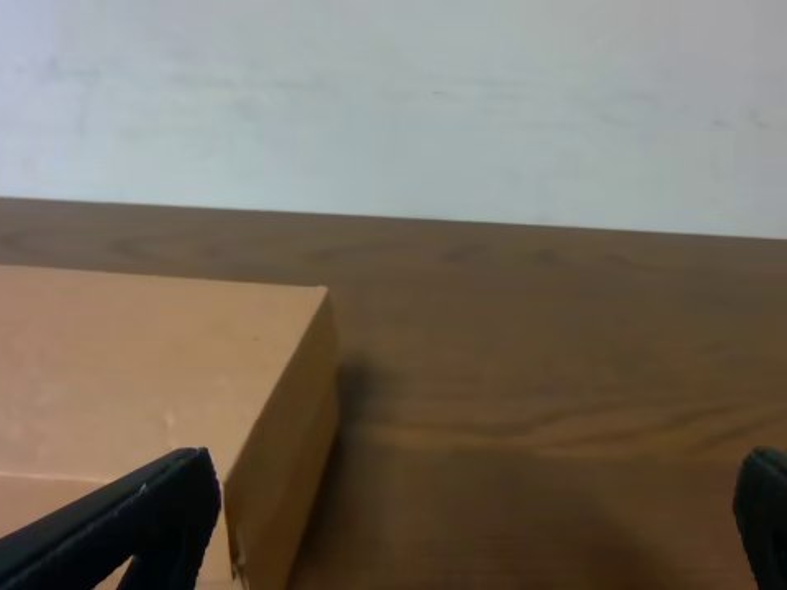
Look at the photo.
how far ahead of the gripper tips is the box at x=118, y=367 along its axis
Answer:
about 0.105 m
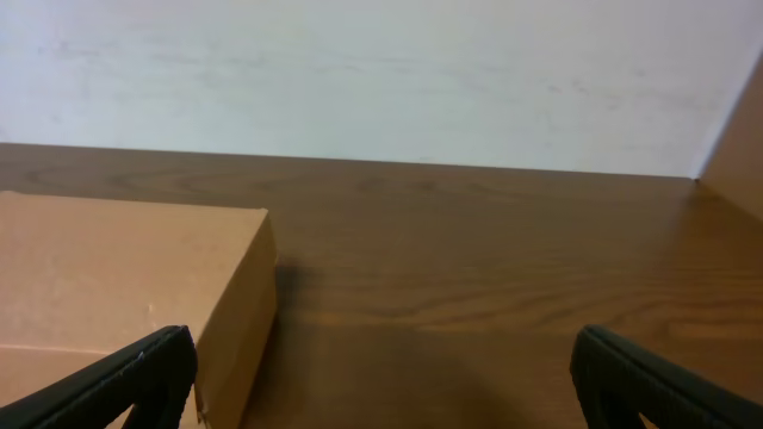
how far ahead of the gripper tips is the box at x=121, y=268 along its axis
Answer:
about 0.104 m
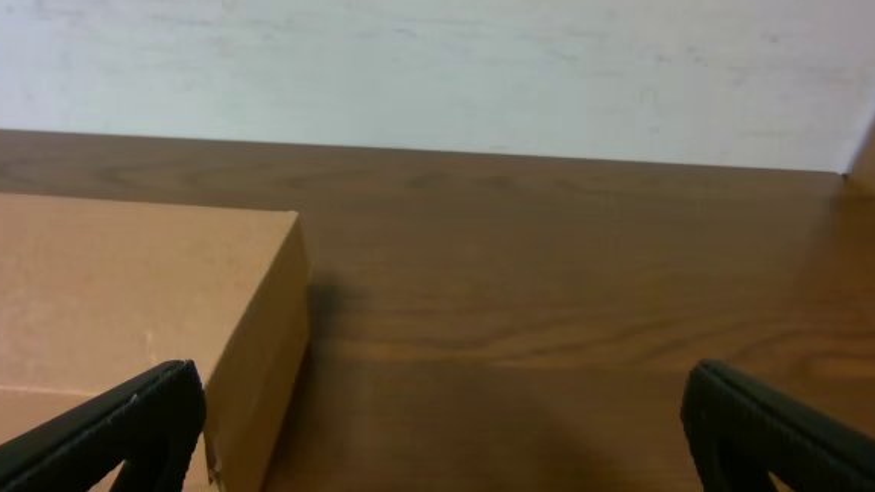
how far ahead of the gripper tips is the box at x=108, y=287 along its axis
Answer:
about 0.104 m
